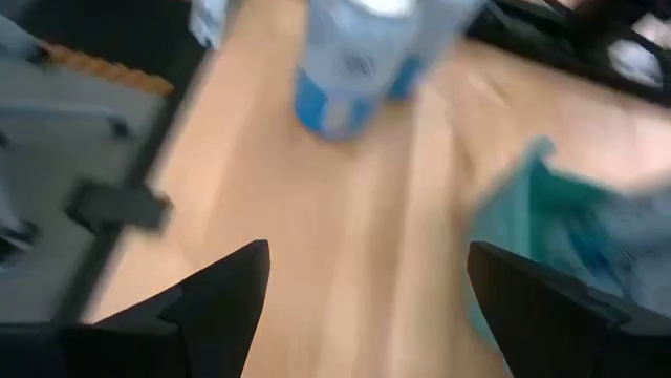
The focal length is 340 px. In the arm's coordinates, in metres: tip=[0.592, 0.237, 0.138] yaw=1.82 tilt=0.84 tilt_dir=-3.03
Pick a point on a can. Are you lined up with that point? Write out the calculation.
Can: pixel (360, 29)
Where the gripper would land if it went straight down: (320, 308)
Error right in the picture: about 0.004 m
Error up in the picture: about 0.123 m
Picture right, in the arm's axes = (cos(yaw), sin(yaw)) = (cos(1.82), sin(1.82)) = (-0.247, 0.969)
Picture up, in the arm's axes = (-sin(yaw), cos(yaw)) = (-0.969, -0.247)
Move = error right * picture right + error up * picture up = 0.004 * (-0.247, 0.969) + 0.123 * (-0.969, -0.247) = (-0.120, -0.027) m
New position = tip + move = (0.592, 0.237) + (-0.120, -0.027) = (0.472, 0.210) m
Length of the move = sqrt((-0.120)^2 + (-0.027)^2) = 0.123 m
Lined up (within 0.02 m)? 0.123 >= 0.02, so no
